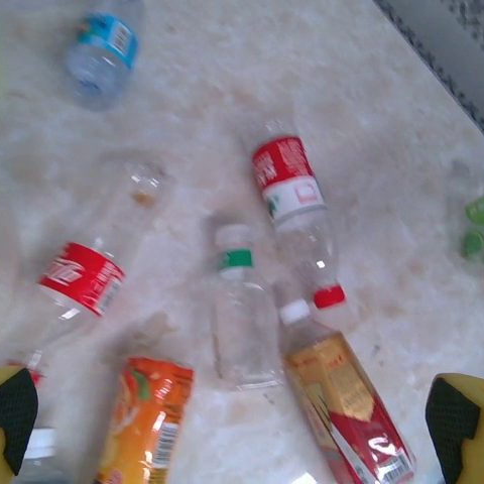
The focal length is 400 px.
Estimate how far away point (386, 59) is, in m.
0.62
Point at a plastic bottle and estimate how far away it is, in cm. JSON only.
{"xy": [101, 57], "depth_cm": 41.7}
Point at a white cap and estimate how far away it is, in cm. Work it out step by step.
Position in the image: (298, 310)
Edge pixels: (280, 317), (308, 305)
Size in the image = sqrt((308 - 280)^2 + (317 - 305)^2) = 30 px
Physical size ≈ 3.0 cm
Distance = focal length * physical size / size in the image = 400 * 3.0 / 30 = 40.0 cm
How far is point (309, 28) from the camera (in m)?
0.60
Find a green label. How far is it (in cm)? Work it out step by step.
Position in the image: (240, 257)
Edge pixels: (222, 259), (251, 257)
Size in the image = sqrt((251 - 222)^2 + (259 - 257)^2) = 29 px
Physical size ≈ 2.9 cm
Distance = focal length * physical size / size in the image = 400 * 2.9 / 29 = 40.0 cm
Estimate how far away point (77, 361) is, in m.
0.37
